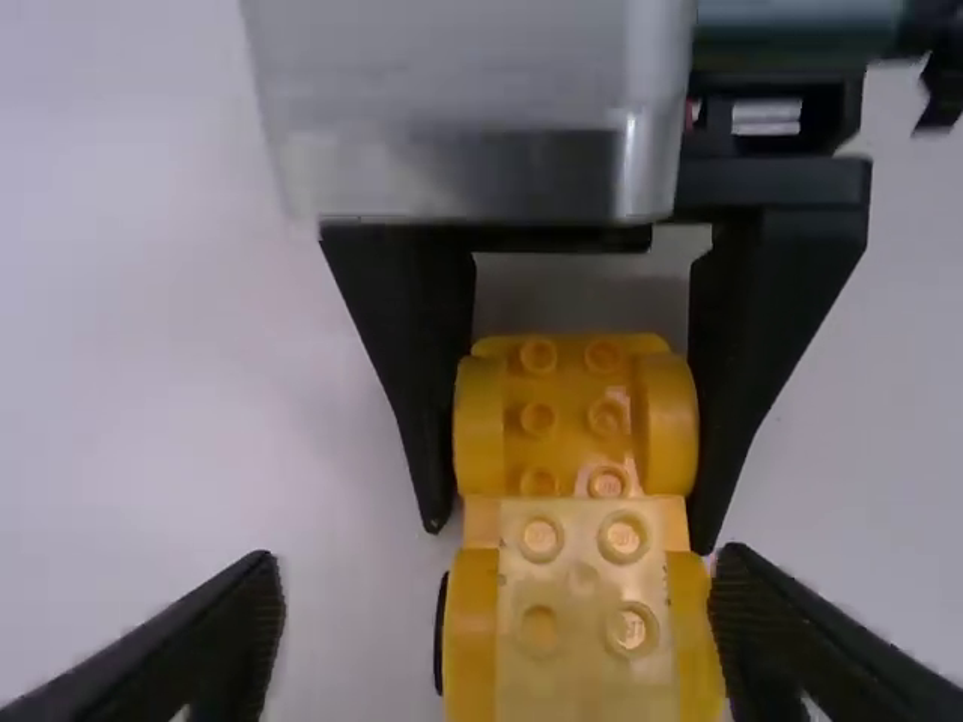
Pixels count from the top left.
how much further forward from the gripper tips to the pale yellow block located at (x=581, y=594)
I need it in cm. Answer: 0.9 cm
Before grasping the pale yellow block located at (x=581, y=594), what lateral and vertical alignment move is needed? I need it in cm. Answer: right by 1.6 cm, down by 1.4 cm
